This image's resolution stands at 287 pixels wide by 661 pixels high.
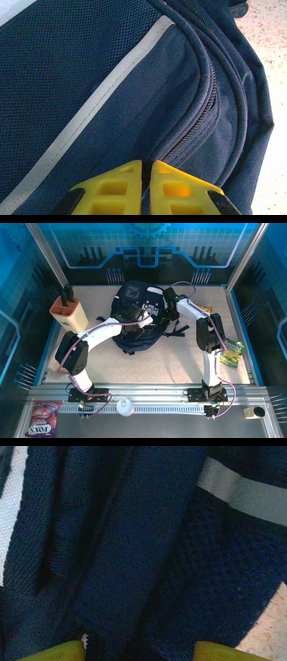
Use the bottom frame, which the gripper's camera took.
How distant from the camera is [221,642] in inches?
3.61

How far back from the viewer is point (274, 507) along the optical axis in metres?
0.083

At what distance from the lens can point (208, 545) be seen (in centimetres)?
9.3

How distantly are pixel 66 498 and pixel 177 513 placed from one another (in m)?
0.036

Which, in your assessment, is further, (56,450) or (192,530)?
(192,530)

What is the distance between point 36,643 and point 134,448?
0.261 feet

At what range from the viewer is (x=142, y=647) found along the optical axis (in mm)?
99

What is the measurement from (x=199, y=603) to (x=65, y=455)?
0.065 metres

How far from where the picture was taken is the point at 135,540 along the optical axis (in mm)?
88

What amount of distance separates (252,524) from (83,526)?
0.182ft

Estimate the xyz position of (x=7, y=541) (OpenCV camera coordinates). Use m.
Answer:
(-0.044, -0.004, 0.082)

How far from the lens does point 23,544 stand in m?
0.081

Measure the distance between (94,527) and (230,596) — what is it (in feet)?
0.172

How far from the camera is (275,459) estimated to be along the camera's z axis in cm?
8.2

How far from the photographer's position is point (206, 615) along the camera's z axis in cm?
9.1

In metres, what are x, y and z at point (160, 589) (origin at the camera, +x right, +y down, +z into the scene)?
(0.006, 0.014, 0.097)

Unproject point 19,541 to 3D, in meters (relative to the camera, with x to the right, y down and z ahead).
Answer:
(-0.040, -0.004, 0.081)

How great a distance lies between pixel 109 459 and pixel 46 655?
0.064 m

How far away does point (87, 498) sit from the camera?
3.19 inches
